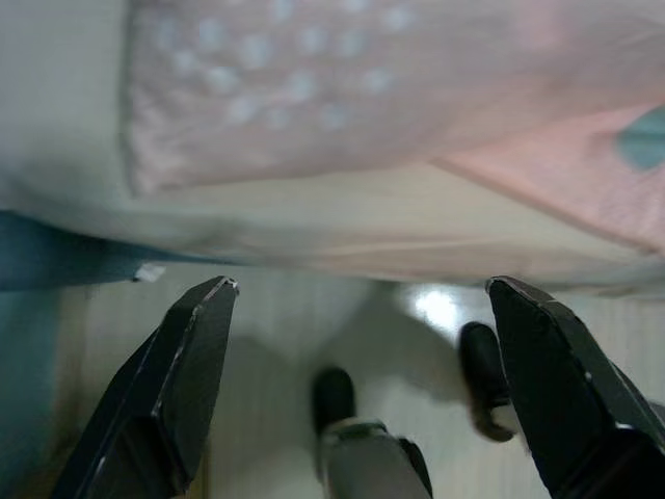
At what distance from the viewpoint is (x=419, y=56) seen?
19.2 centimetres

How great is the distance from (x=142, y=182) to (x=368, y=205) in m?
0.137

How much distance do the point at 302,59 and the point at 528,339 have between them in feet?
0.531

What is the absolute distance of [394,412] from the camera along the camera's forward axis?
2.247 ft

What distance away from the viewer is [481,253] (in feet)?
1.000

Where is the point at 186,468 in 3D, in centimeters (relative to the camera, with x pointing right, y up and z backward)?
(-2.7, -4.1, -7.7)

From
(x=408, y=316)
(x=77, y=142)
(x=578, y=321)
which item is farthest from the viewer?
(x=408, y=316)

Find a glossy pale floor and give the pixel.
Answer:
[281,332]

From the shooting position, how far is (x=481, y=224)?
0.284 metres

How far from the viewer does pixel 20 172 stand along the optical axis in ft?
0.882

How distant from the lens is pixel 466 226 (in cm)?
28.5

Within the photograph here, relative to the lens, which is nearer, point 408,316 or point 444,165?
point 444,165

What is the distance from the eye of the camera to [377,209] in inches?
10.91

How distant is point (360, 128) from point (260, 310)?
53.0cm

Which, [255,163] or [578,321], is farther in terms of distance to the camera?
[255,163]

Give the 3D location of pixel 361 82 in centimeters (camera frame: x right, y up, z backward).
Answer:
(1.2, 7.8, -19.9)

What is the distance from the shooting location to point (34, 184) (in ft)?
0.910

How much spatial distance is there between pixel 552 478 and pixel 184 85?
21.4 centimetres
